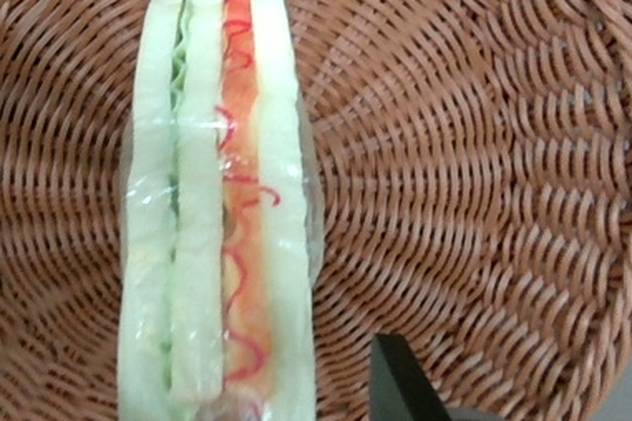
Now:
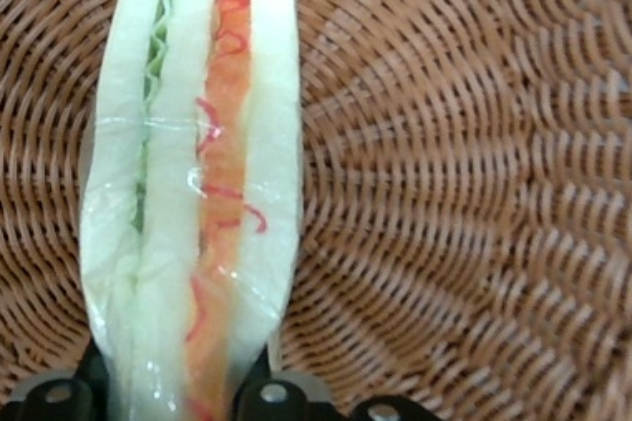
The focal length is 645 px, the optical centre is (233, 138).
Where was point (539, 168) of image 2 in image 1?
[520, 172]
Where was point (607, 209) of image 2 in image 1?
[580, 206]
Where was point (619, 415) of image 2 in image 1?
[596, 385]
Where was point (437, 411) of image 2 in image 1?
[438, 393]
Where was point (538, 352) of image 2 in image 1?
[525, 335]
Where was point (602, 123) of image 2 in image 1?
[572, 131]
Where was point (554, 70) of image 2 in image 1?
[530, 86]
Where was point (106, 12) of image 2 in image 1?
[137, 42]
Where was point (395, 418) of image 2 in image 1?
on the gripper
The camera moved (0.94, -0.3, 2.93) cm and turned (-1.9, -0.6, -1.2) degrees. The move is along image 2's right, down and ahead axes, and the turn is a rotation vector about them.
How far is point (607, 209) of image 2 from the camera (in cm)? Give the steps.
Match in image 1: (580, 206)
Lens distortion: small
Corrected for the turn = (580, 206) rotated by (1.9, 0.6, 1.2) degrees = (586, 192)
Shift in x = 586 - 607 = -21 px
Pixels from centre = 586 - 233 = 353 px
Depth = (focal length * move right - pixels from centre * move ahead) / shift = (645 * 0.94 - 353 * 2.93) / (-21) = (606.3 - 1034.29) / (-21) = -427.99 / (-21) = 20.4 cm
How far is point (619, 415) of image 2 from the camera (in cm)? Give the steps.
Match in image 1: (596, 385)
Lens distortion: small
Corrected for the turn = (596, 385) rotated by (1.9, 0.6, 1.2) degrees = (595, 370)
Shift in y = 370 - 415 = -45 px
Pixels from centre = 370 - 138 = 232 px
Depth = (focal length * move down - pixels from centre * move ahead) / shift = (645 * (-0.3) - 232 * 2.93) / (-45) = (-193.5 - 679.76) / (-45) = -873.26 / (-45) = 19.4 cm
